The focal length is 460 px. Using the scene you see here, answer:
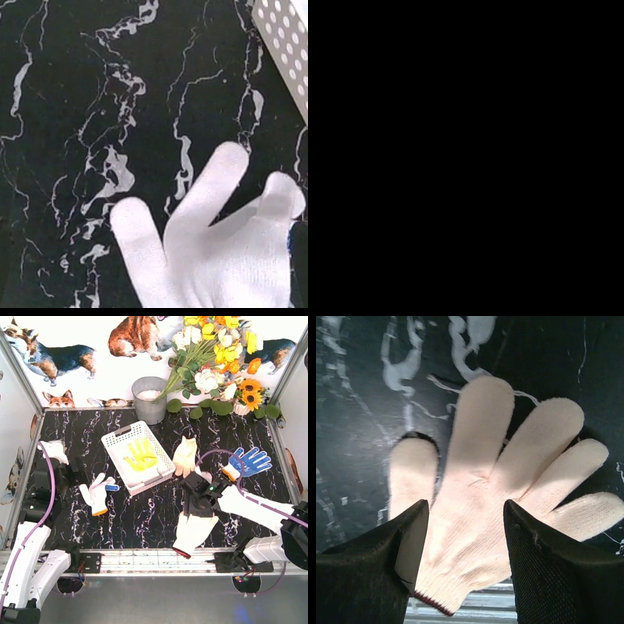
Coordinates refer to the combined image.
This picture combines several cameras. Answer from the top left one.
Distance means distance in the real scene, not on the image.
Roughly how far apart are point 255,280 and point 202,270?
1.38 inches

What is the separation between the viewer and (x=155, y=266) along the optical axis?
0.338 m

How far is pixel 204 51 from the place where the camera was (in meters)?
0.401

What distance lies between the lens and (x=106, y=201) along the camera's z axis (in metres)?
0.359

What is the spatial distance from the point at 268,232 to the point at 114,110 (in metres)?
0.159

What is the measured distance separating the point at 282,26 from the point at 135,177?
16.2 centimetres

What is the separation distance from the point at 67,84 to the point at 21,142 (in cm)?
6.1

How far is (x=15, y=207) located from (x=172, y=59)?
6.98 inches

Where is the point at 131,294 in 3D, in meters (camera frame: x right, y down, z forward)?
(-0.017, 0.104, 0.339)

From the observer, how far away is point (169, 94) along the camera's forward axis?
388mm

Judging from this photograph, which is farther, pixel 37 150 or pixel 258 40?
pixel 258 40

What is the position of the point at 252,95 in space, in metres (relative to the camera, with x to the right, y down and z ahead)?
(0.082, -0.048, 0.390)

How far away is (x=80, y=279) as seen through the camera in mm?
341

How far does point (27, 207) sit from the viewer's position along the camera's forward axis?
0.356 meters

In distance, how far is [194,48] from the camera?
0.401m

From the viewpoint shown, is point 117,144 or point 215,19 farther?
point 215,19

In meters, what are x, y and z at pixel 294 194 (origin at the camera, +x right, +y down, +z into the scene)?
(0.108, 0.031, 0.354)

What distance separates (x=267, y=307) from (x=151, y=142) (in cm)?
15.4

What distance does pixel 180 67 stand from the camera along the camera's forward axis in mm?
395

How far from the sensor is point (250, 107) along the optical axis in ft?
1.268
